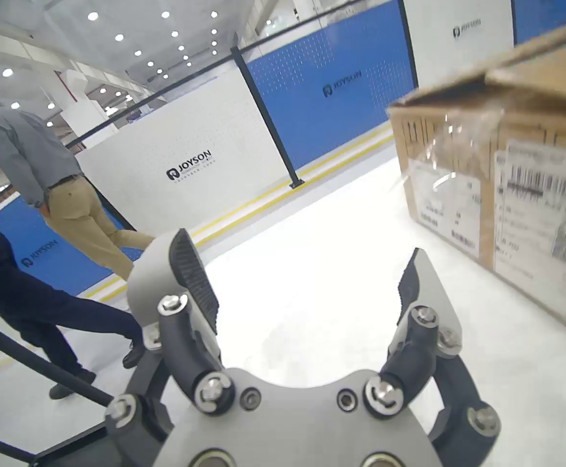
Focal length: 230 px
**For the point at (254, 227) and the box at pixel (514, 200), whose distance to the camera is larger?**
The point at (254, 227)

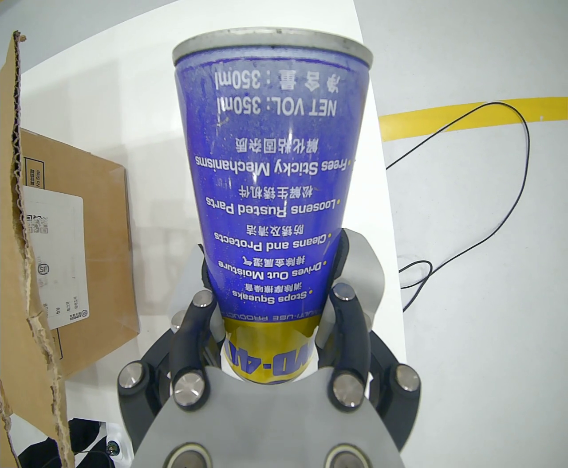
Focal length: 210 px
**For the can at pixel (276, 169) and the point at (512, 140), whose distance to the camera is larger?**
The point at (512, 140)

